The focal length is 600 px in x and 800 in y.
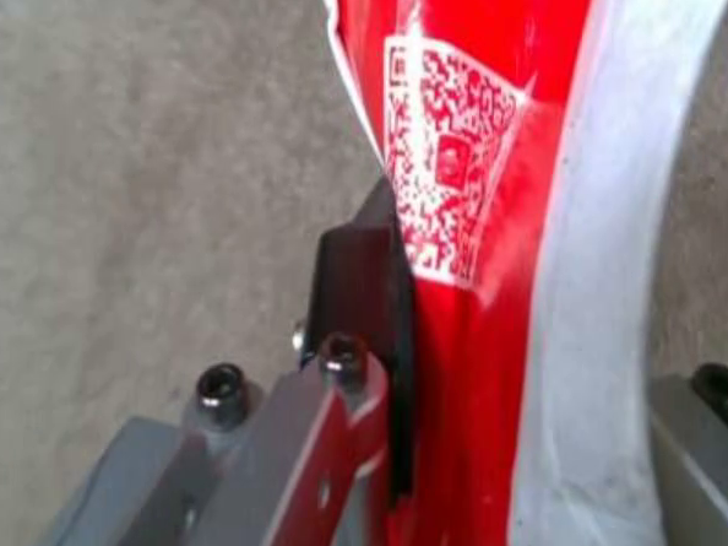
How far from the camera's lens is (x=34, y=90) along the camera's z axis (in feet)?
0.98

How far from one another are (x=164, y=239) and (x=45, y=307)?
0.211ft

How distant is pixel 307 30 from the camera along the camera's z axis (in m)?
0.26

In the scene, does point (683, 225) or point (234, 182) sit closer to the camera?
point (683, 225)

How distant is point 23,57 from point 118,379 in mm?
141

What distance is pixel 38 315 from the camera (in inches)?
11.05

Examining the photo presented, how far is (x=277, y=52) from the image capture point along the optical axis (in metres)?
0.26

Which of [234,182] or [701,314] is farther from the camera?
[234,182]

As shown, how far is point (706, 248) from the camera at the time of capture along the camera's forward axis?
8.28 inches

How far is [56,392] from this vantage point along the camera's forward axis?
27.2 centimetres

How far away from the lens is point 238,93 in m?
0.27

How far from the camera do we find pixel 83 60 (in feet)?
0.96

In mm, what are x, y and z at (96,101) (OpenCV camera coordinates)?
(-129, -62, 288)

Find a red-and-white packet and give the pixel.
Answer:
(487,90)

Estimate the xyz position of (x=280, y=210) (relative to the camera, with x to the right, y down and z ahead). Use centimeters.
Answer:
(-3.5, -2.0, 25.4)

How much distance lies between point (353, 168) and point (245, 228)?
51mm

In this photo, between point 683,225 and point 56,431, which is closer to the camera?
point 683,225

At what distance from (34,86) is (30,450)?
0.13 meters
